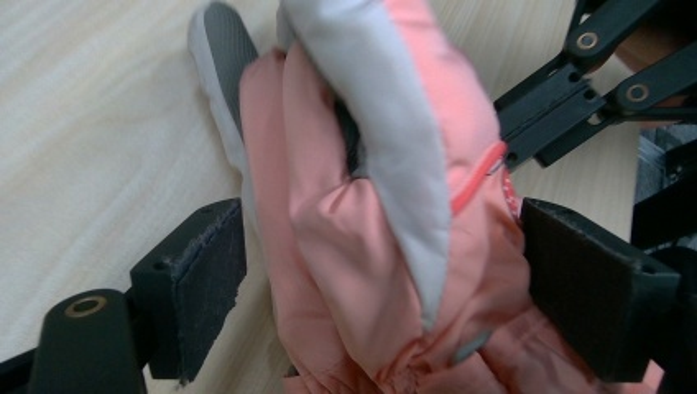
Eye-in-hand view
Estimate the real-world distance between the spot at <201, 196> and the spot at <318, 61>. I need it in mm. Somewhere around 89 millimetres.
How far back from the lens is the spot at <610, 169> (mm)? Close to 216 millimetres.
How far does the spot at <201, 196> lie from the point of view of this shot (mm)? Around 141 millimetres.
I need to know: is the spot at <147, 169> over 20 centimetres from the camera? no
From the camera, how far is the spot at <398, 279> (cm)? 7.8 centimetres, roughly.
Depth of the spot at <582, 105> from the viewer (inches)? 4.2 inches.
